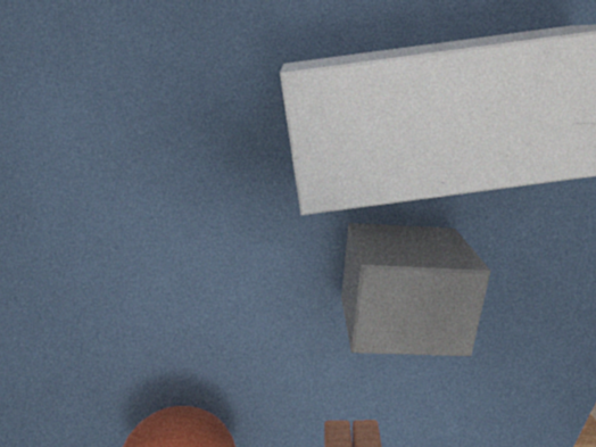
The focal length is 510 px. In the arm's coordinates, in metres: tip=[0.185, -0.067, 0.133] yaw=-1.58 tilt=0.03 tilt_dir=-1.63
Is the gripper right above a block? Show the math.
Block: pixel (412, 290)
Going straight down, the gripper lands at: (324, 252)
Offset right in the picture ~ 0.036 m
Offset up in the picture ~ 0.005 m, ignoring height (the point only appears below the landing spot because of the viewpoint)
Picture right, in the arm's axes = (cos(yaw), sin(yaw)) = (cos(-1.58), sin(-1.58)) = (-0.009, -1.000)
Picture up, in the arm's axes = (-sin(yaw), cos(yaw)) = (1.000, -0.009)
Move = offset right * picture right + offset up * picture up = 0.036 * (-0.009, -1.000) + 0.005 * (1.000, -0.009) = (0.005, -0.036) m
New position = tip + move = (0.185, -0.067) + (0.005, -0.036) = (0.190, -0.103) m
Distance to move = sqrt(0.005**2 + (-0.036)**2) = 0.036 m
Lined up (within 0.02 m)? 0.036 >= 0.02, so no
